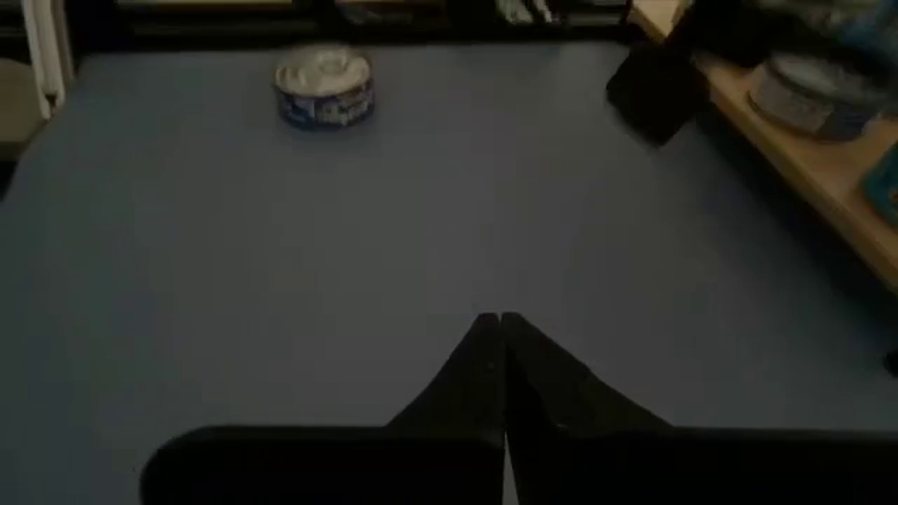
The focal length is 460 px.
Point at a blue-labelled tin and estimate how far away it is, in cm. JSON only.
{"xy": [323, 75], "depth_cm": 36.7}
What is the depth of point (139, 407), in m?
0.218
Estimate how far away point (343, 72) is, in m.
0.371
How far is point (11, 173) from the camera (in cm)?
32.4
